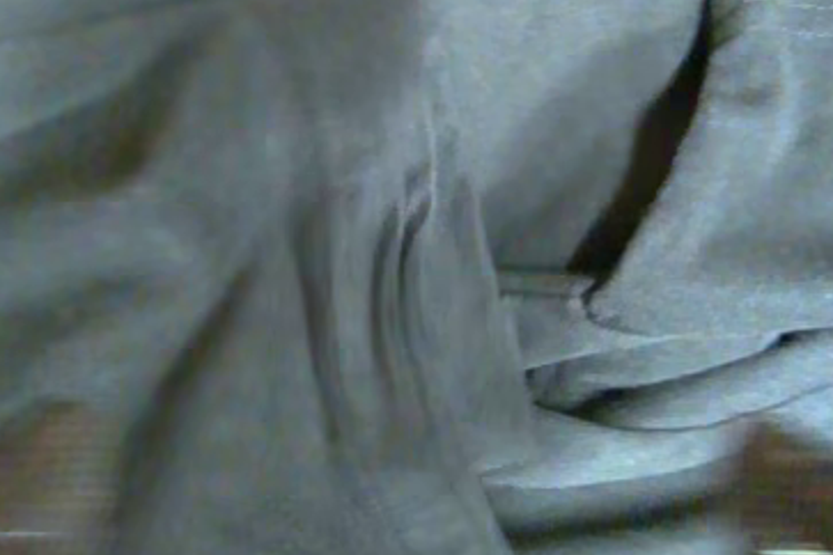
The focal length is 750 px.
- How far do the arm's fingertips sit from the black fabric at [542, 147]?
- 10.8 centimeters
